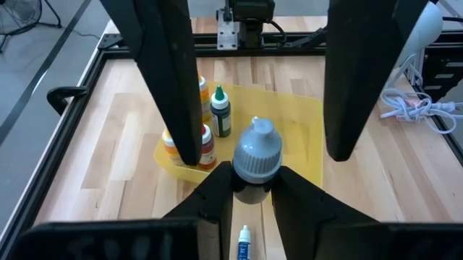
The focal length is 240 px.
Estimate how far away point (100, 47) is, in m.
0.58
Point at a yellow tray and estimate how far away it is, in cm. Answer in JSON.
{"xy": [293, 111], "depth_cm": 47.2}
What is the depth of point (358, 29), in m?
0.06
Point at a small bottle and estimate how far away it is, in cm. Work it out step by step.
Position in the image: (221, 107)
Edges: (211, 111), (230, 111)
Size in the image = 230 - 211 = 19 px
Actual size ≈ 3.2 cm
Depth = focal length · actual size / size in the image = 240 · 3.2 / 19 = 40.4 cm
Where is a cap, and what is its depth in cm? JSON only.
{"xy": [257, 158], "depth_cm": 7.7}
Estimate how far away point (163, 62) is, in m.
0.07
